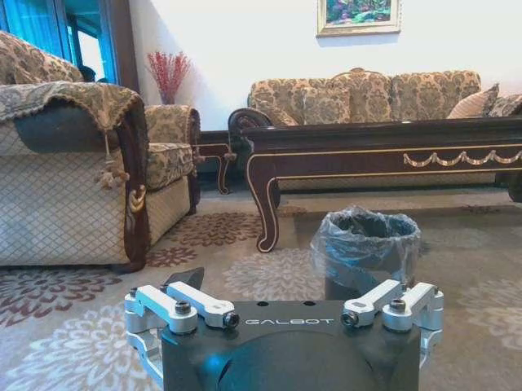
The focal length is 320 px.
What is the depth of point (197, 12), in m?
3.07
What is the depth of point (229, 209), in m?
2.08
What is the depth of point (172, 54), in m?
3.16
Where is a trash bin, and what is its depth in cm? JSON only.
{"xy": [363, 248], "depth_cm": 69.8}
